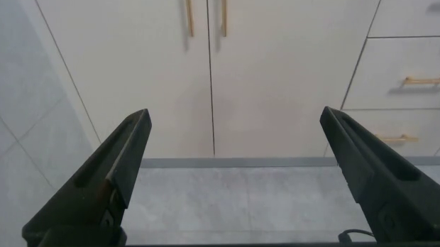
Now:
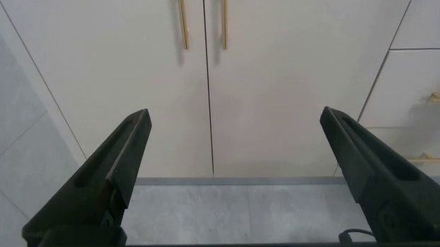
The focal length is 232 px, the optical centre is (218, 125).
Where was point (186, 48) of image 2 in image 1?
[191, 36]
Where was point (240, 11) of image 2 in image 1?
[238, 4]
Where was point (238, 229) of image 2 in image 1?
[236, 205]
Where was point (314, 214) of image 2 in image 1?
[306, 192]
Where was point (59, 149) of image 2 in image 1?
[75, 129]
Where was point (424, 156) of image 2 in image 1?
[403, 137]
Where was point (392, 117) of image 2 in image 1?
[373, 100]
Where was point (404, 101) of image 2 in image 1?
[383, 84]
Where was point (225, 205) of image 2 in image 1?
[225, 184]
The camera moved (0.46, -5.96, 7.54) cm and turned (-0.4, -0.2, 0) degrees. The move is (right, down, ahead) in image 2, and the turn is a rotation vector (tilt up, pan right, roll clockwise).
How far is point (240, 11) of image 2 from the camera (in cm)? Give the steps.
In image 1: (238, 4)
Lens distortion: small
Corrected for the turn = (238, 4) rotated by (0.4, 0.2, 0) degrees = (239, 2)
Shift in y = 2 - 11 = -9 px, too small to triangulate
Depth ≈ 45.0 cm
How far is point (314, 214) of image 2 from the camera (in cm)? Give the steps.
In image 1: (306, 192)
Lens distortion: small
Corrected for the turn = (306, 192) rotated by (0.4, 0.2, 0) degrees = (307, 190)
Shift in y = 190 - 214 = -24 px
Pixels from centre = 190 - 125 = 65 px
Depth = (focal length · move down - pixels from centre · move ahead) / shift = (232 · (-5.96) - 65 · 7.54) / (-24) = (-1382.72 - 490.1) / (-24) = -1872.82 / (-24) = 78.0 cm
